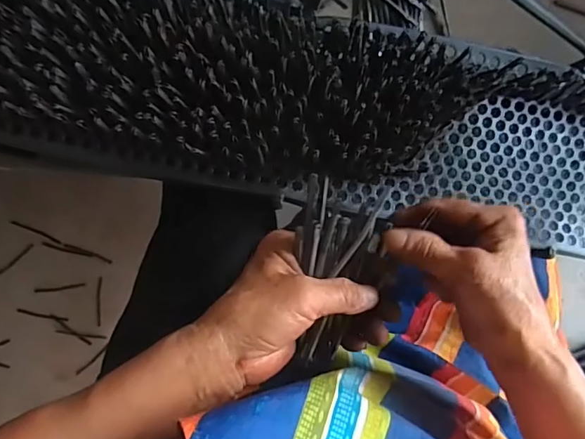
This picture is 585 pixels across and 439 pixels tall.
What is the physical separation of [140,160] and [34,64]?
8.9cm

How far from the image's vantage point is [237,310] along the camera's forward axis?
0.270 meters

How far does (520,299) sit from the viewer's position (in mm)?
269

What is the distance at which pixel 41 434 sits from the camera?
26.1 centimetres

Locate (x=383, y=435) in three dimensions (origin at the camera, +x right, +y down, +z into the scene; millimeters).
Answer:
(53, 126, 271)

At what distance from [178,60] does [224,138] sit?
5.9 cm

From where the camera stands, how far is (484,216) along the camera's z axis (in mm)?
295

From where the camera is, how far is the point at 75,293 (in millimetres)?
947

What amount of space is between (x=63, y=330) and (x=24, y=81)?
30.44 inches

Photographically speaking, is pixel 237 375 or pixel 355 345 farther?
pixel 355 345

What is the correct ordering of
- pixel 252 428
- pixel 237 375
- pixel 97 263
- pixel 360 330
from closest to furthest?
pixel 252 428 < pixel 237 375 < pixel 360 330 < pixel 97 263

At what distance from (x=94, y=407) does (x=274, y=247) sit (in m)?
0.140

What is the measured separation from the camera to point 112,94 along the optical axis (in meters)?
0.309

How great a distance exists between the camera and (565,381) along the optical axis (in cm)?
26.8

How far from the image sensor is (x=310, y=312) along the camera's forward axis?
0.274 meters

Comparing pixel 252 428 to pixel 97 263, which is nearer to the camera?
pixel 252 428

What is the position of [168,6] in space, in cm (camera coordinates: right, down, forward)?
(-8.2, -14.0, 31.2)

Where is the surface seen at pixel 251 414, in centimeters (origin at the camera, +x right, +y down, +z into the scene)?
(-2.2, 10.5, 24.9)

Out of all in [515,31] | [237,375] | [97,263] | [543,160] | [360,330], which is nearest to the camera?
[237,375]

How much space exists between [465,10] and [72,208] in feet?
2.613

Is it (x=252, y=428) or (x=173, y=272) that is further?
(x=173, y=272)

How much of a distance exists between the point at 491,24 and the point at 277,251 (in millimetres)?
324

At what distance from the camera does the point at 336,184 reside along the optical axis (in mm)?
361
